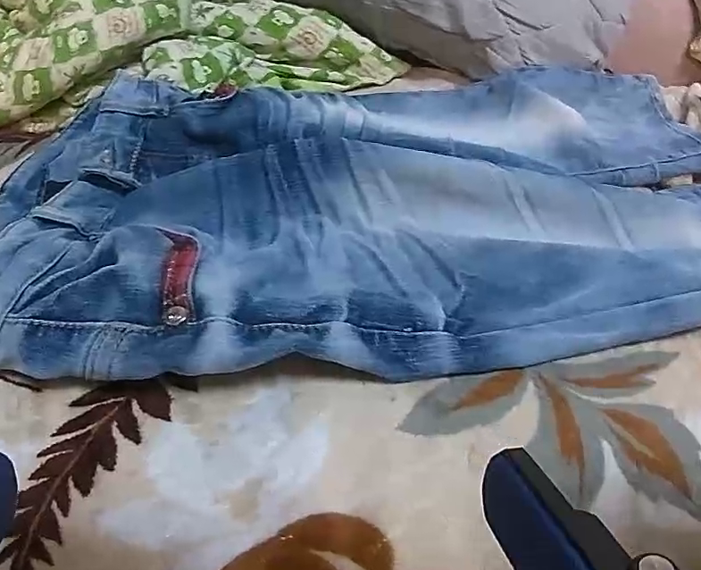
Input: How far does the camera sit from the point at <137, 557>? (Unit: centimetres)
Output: 17.1 cm.
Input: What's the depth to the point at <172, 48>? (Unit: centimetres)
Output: 48.6 cm.
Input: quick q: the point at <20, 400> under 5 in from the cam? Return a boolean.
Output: False
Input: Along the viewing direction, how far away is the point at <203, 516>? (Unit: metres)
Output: 0.187 m.
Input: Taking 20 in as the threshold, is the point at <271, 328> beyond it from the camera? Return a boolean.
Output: False
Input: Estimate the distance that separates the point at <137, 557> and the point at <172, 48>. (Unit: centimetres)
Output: 47.0 cm.
